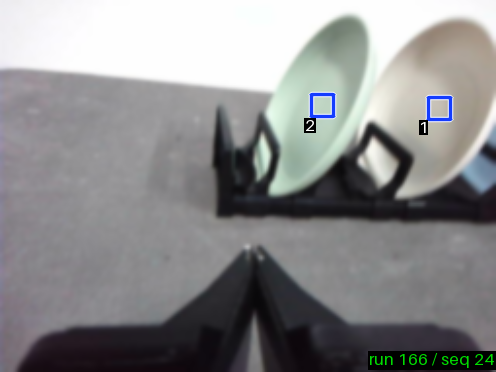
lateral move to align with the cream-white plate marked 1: 212 millimeters right
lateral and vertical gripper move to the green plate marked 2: 76 millimeters right; 20 millimeters up
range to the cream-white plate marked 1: 405 millimeters
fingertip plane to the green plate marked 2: 277 millimeters
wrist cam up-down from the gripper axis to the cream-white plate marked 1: 13 millimeters up
